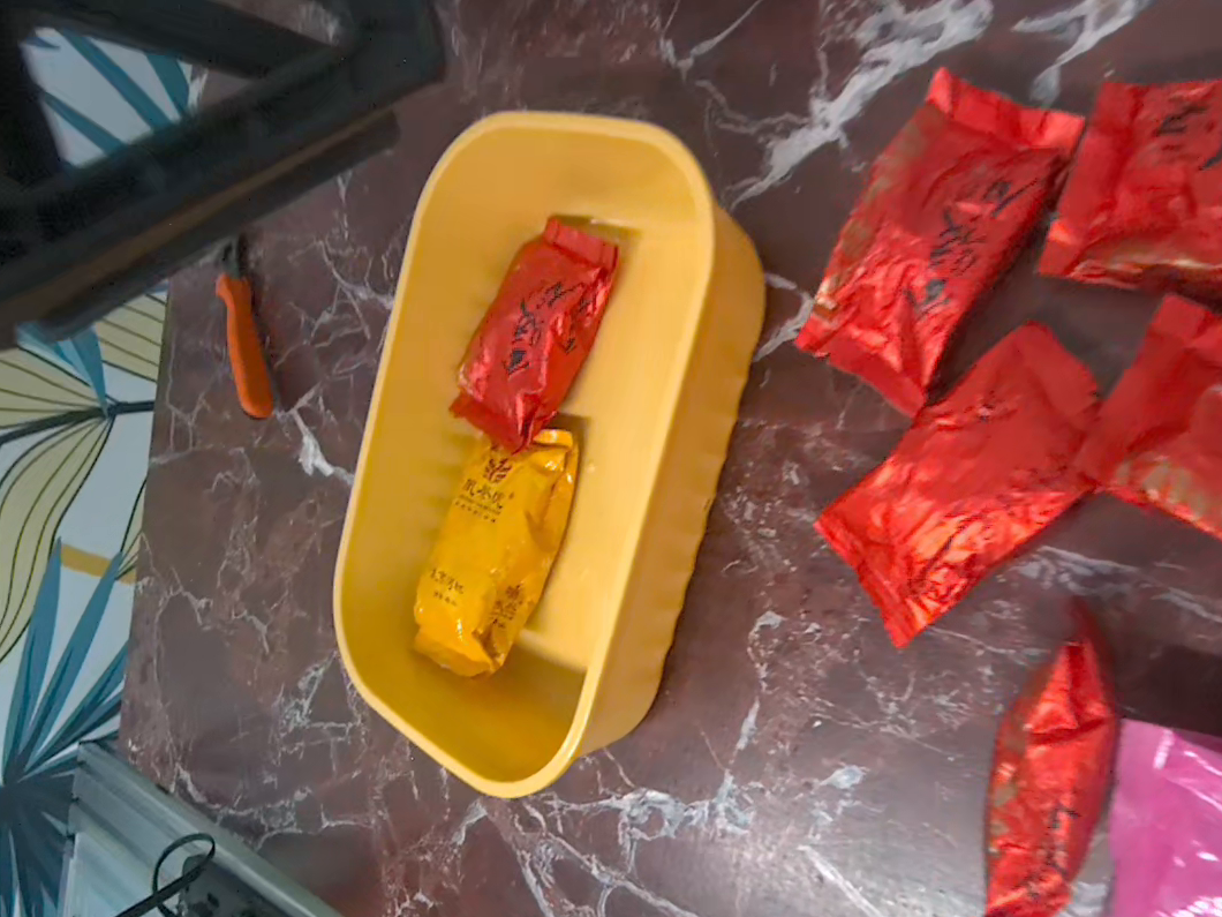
Query: width of the yellow sachet located at (506, 517)?
Result: 2.1 inches.
Query: depth check: the yellow sachet located at (506, 517) vs the red sachet located at (967, 171), which is farther
Result: The yellow sachet.
Query: Edge to edge, how wide is the red sachet located at (967, 171)?
Result: 2.1 inches.
